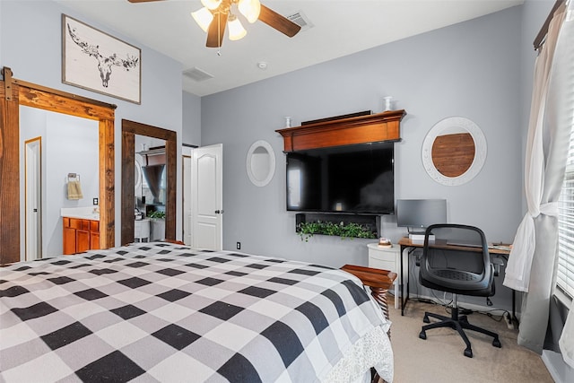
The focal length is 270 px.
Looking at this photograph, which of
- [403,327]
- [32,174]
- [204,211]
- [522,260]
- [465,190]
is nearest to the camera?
[522,260]

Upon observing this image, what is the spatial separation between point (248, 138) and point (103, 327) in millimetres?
3970

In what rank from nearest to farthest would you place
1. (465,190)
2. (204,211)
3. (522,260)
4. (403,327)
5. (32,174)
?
(522,260) → (403,327) → (465,190) → (32,174) → (204,211)

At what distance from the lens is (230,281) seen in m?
1.25

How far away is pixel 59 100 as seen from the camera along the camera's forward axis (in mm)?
2598

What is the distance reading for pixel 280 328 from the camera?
0.84 meters

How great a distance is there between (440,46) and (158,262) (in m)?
3.54

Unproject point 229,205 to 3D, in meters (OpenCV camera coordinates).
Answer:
(-1.02, 0.25, 4.80)

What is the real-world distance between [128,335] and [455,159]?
3267 mm

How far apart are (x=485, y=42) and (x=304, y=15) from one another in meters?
1.92

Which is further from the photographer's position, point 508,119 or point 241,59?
point 241,59

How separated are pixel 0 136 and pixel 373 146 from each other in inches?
142

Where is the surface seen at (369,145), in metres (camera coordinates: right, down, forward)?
(1.02, -0.57, 3.39)

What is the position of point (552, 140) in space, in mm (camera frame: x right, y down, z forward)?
(1634, -315, 1678)

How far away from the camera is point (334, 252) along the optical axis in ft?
12.4

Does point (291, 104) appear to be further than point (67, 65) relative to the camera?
Yes

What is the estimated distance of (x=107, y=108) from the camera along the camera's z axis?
2961 millimetres

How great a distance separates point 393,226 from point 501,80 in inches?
74.2

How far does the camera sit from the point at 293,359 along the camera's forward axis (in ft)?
2.65

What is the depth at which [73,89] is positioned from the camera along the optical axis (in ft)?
8.88

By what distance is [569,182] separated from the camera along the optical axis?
179cm

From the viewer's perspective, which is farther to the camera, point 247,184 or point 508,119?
point 247,184

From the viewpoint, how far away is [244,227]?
15.1ft
